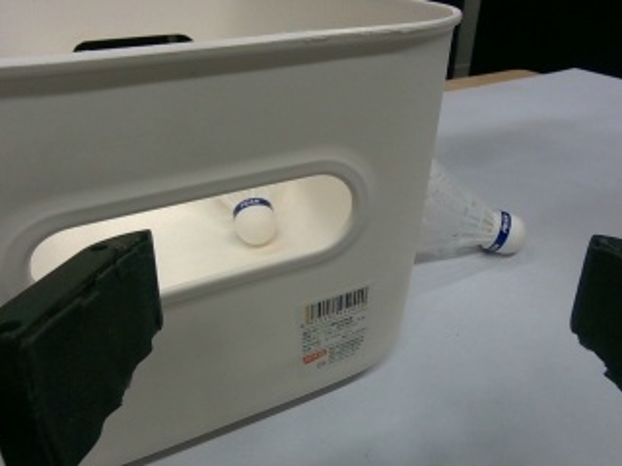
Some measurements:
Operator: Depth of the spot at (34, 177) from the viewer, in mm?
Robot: 99mm from the camera.
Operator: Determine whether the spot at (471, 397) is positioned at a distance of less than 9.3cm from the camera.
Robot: No
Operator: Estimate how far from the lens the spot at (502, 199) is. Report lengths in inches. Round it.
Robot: Around 13in.
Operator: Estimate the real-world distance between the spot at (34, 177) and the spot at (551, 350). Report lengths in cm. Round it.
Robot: Looks like 22cm.
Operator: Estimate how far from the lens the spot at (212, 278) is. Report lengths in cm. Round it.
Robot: Roughly 14cm.
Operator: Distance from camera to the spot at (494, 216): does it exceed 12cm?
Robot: Yes
